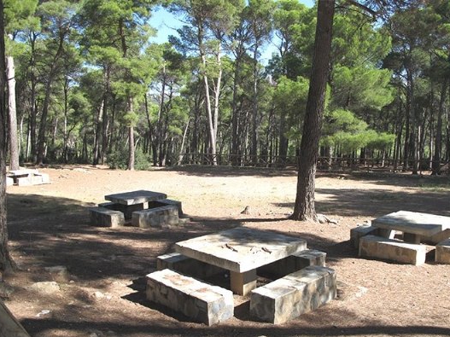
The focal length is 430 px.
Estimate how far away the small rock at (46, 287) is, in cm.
421.1
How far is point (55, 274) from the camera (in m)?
4.738
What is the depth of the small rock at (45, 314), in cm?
365.5
